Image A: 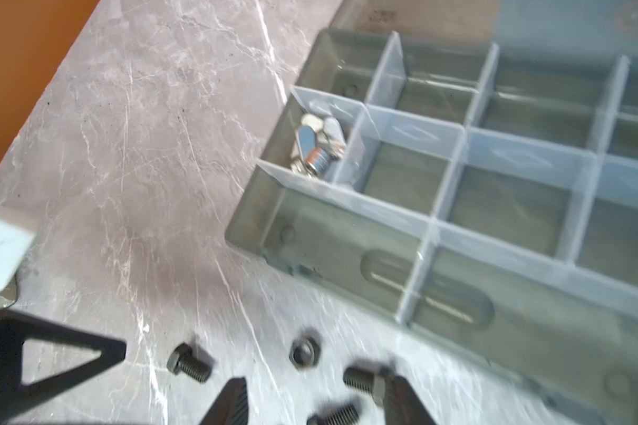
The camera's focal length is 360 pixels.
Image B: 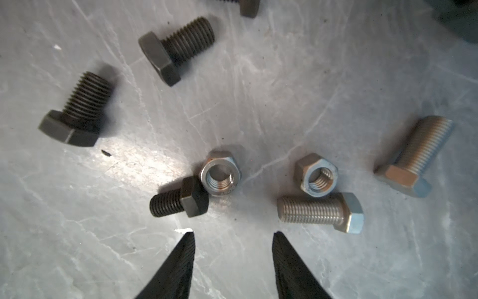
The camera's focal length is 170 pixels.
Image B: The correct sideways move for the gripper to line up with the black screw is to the left.
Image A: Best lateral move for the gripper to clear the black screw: right.
